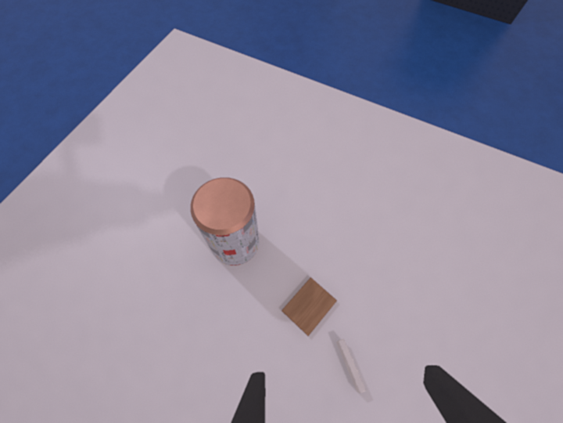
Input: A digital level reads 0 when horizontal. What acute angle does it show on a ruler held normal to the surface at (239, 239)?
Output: 0°.
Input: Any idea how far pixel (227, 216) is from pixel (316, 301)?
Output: 166mm.
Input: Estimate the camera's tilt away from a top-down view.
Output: 25°.
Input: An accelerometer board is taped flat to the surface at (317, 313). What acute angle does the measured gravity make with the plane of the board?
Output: 90°.
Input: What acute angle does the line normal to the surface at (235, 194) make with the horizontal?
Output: 90°.
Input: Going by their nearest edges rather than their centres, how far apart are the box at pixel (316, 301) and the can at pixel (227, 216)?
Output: 74mm.
